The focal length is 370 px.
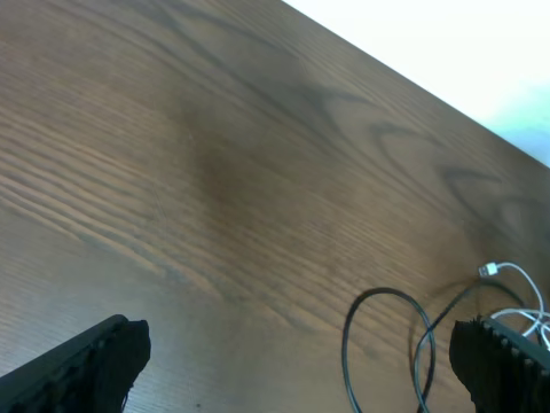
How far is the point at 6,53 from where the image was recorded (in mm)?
358

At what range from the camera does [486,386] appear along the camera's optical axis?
88 mm

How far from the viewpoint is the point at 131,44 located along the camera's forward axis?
393mm

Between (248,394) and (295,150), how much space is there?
252 mm

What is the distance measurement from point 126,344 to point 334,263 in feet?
1.05

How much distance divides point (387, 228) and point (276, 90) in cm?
20.7

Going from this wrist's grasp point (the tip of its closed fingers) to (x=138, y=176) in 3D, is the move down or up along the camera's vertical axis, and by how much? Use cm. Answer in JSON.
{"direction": "up", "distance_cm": 6.3}

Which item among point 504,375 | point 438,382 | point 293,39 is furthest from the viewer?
point 293,39

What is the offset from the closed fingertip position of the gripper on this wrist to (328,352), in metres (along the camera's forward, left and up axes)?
(0.284, -0.049, -0.116)

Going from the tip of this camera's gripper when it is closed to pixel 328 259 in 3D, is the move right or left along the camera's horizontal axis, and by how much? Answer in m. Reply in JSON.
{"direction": "right", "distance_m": 0.052}

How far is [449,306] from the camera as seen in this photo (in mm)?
431

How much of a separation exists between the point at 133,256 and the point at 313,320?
18.6 centimetres

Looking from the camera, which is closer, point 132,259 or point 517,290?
point 132,259

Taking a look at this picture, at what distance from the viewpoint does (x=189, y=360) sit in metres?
0.34

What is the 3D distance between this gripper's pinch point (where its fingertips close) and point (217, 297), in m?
0.28

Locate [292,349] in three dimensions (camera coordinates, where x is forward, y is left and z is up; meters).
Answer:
(0.370, -0.018, -0.142)

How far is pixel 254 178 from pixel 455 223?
264mm

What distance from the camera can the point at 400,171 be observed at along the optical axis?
0.45 meters

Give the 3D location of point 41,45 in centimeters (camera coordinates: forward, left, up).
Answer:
(36.9, 22.1, 15.3)

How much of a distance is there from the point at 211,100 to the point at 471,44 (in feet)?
0.99

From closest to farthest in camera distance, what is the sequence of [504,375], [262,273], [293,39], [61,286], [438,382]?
1. [504,375]
2. [61,286]
3. [262,273]
4. [438,382]
5. [293,39]

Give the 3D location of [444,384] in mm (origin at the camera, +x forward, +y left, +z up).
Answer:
(407, -192, -203)

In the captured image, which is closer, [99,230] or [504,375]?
[504,375]

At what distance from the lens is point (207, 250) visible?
369 millimetres

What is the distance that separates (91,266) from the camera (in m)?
0.34

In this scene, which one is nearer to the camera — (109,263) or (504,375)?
(504,375)

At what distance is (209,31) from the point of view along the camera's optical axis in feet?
1.38
